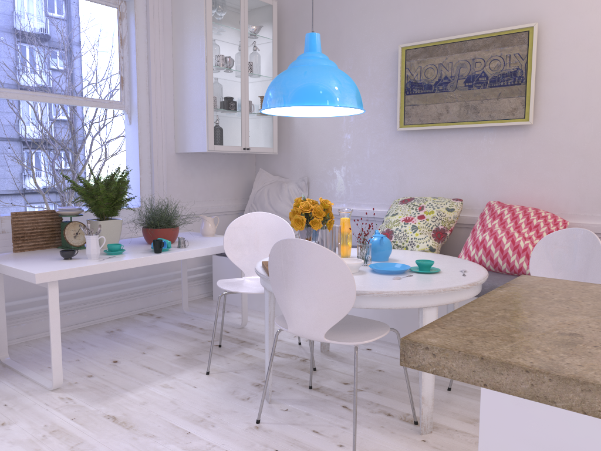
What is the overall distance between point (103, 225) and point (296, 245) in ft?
5.38

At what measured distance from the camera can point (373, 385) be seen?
106 inches

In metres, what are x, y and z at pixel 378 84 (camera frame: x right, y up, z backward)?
(0.61, 1.11, -4.08)

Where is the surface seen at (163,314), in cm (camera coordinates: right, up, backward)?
(-105, -68, -398)

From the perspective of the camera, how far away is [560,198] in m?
3.33

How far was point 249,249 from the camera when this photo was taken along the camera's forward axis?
322 centimetres

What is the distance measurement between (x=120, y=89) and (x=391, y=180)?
2.21 meters

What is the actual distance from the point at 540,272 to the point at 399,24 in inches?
88.9

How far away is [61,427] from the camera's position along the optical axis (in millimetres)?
2245

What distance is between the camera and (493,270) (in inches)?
124

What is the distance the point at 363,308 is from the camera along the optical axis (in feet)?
6.87

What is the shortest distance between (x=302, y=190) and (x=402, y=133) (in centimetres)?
107

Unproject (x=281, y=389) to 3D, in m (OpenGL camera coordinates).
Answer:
(-0.10, -0.83, -2.64)

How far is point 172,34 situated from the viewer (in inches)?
163

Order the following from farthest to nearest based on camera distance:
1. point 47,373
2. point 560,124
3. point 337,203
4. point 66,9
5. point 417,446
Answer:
1. point 337,203
2. point 66,9
3. point 560,124
4. point 47,373
5. point 417,446

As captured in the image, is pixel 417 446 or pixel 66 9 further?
pixel 66 9

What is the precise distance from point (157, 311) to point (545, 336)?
3582mm

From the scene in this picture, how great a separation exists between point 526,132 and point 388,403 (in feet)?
6.68

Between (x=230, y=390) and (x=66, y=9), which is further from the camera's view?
(x=66, y=9)

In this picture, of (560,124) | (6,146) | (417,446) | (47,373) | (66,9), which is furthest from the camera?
(6,146)

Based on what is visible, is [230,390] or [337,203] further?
[337,203]

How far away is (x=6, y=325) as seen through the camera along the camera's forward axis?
300 centimetres

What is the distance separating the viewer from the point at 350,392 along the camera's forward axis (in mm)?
2598
